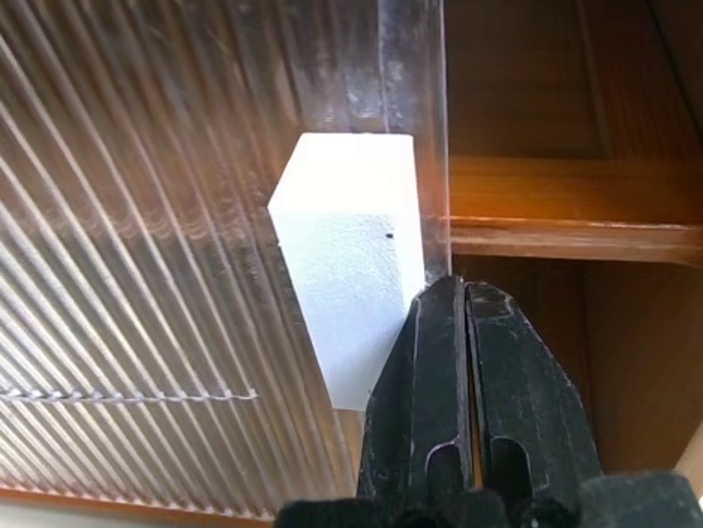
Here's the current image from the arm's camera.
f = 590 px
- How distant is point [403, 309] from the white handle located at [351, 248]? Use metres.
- 0.015 m
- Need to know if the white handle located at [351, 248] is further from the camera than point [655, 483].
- yep
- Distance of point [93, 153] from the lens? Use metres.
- 0.123 m
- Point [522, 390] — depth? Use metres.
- 0.077 m
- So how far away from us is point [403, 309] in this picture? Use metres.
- 0.099 m
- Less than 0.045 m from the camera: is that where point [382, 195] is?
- nope
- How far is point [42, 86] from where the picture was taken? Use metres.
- 0.115 m
